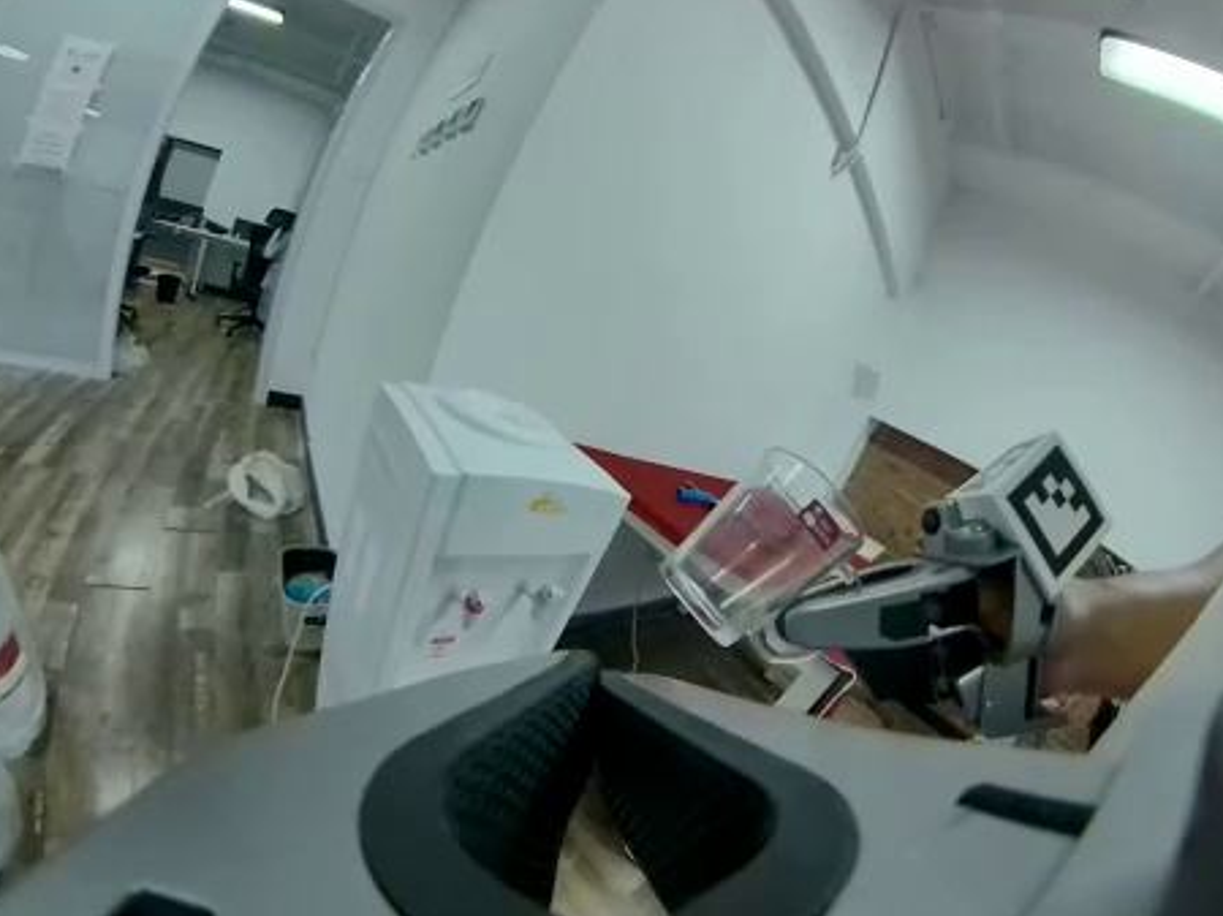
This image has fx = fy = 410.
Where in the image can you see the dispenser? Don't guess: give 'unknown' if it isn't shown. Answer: (x=452, y=544)
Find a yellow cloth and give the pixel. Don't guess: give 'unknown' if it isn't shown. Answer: unknown
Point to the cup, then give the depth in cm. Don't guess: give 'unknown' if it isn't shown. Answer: (x=759, y=544), 22 cm
